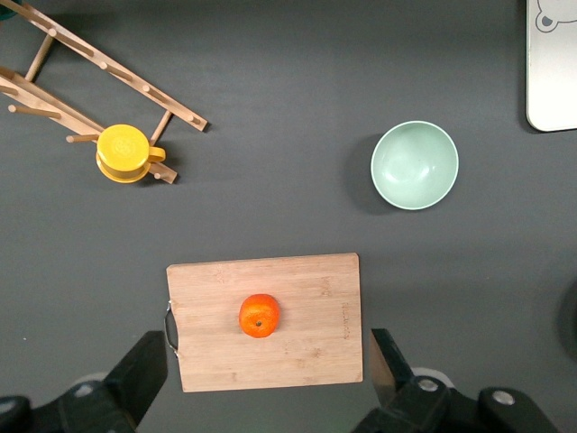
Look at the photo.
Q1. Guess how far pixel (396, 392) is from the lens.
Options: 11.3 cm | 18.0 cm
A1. 11.3 cm

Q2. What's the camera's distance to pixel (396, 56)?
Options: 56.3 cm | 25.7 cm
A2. 56.3 cm

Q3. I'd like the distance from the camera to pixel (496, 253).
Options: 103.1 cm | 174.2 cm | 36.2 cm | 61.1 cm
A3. 61.1 cm

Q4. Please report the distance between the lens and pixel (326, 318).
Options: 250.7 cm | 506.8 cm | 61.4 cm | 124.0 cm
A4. 61.4 cm

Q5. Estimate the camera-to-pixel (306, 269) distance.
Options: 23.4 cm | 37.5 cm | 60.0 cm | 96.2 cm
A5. 60.0 cm

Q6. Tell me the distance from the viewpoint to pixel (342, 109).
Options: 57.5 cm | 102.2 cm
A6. 57.5 cm

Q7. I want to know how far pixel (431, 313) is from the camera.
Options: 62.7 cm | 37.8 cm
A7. 62.7 cm

